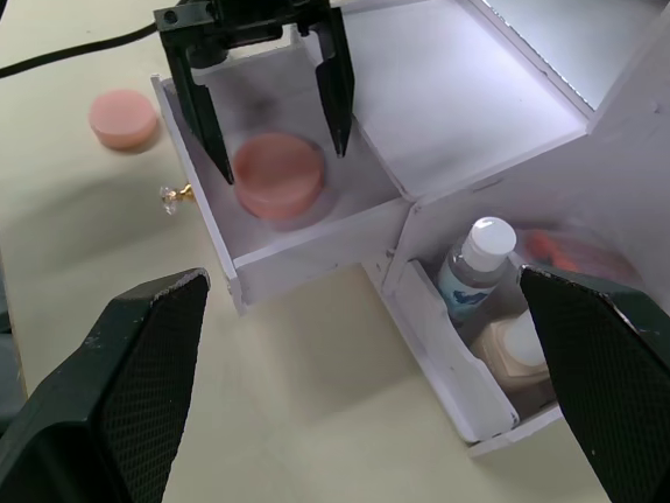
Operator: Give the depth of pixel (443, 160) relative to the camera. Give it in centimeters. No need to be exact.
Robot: Approx. 25 centimeters
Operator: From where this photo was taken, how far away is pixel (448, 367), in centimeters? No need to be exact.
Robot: Approx. 28 centimeters
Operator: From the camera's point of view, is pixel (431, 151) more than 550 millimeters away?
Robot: No
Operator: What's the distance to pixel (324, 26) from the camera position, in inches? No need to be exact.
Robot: Approx. 9 inches
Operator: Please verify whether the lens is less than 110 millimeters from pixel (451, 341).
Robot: No
